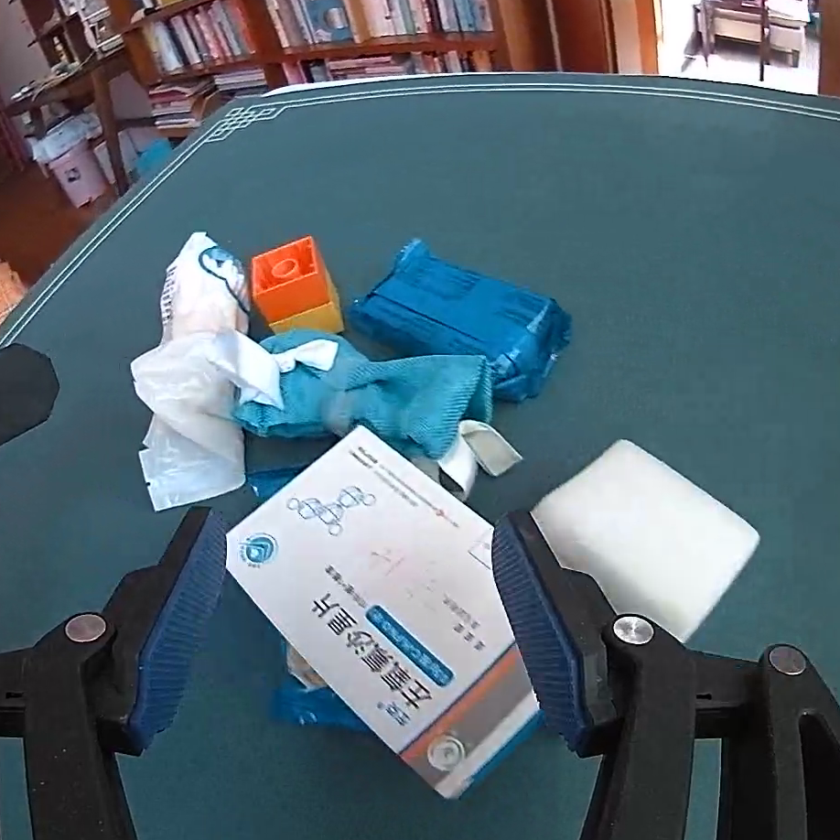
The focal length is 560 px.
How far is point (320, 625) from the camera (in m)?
0.139
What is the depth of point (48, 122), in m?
2.625
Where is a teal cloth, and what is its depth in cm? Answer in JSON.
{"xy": [365, 393], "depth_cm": 20.0}
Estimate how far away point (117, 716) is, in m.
0.060
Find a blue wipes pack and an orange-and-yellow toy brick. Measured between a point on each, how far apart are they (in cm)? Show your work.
Blue wipes pack: pixel (459, 308), depth: about 23.0 cm
Orange-and-yellow toy brick: pixel (290, 285), depth: about 24.8 cm
Offset in the image plane: about 7.3 cm
Depth offset = 24.8 - 23.0 = 1.8 cm
Total distance = sqrt(offset in the image plane^2 + depth offset^2) = sqrt(7.3^2 + 1.8^2) = 7.5 cm
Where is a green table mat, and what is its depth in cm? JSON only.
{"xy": [722, 223], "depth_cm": 24.4}
